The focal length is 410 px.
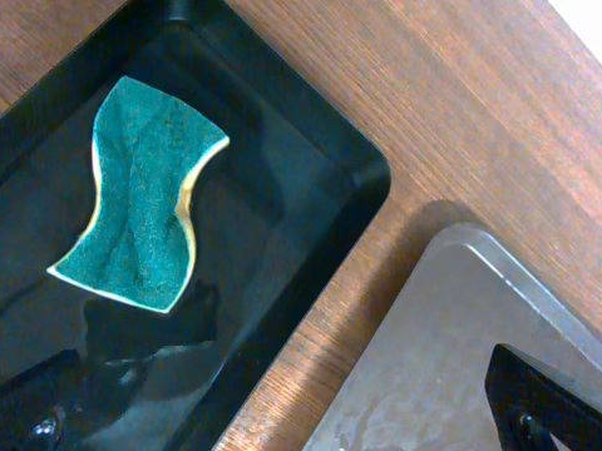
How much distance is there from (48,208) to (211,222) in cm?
9.3

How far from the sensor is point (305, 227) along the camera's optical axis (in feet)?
0.933

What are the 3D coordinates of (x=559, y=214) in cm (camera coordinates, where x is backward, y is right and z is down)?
(-38.2, 24.0, -1.0)

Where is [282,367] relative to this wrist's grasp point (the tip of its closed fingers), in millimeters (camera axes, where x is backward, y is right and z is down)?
(-177, -9, 61)

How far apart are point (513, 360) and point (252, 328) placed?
0.193 meters

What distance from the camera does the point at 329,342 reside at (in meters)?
0.286

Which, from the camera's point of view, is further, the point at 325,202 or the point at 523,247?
the point at 523,247

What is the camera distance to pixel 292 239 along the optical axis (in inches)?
11.04

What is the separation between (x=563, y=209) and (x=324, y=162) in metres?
0.249

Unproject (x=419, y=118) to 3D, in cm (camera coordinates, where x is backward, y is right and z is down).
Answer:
(-33.5, 9.6, -8.7)

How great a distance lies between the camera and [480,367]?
33.0 centimetres

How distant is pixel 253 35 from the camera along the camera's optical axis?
247 mm

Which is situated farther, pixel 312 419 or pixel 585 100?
pixel 585 100

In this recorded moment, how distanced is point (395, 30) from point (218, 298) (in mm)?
256

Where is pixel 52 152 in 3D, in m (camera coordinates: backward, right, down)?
(-0.230, -0.144, -0.042)

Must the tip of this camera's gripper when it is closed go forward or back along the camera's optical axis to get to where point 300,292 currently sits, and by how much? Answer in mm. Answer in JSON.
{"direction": "forward", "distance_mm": 172}

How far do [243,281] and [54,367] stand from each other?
18.6 cm

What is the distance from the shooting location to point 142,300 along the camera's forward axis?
215 millimetres

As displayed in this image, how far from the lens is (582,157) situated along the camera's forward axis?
0.402 m

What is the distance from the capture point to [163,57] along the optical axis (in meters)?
0.259

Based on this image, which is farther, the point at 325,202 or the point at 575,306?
the point at 575,306

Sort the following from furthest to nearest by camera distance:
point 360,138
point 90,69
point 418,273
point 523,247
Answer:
point 523,247
point 418,273
point 360,138
point 90,69

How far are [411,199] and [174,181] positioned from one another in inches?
7.30

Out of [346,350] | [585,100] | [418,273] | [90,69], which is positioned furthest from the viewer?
[585,100]

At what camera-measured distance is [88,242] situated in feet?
0.677

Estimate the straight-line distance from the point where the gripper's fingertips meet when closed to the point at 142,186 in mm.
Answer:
160

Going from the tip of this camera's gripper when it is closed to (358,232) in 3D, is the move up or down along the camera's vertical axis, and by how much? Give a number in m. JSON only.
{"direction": "up", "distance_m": 0.030}
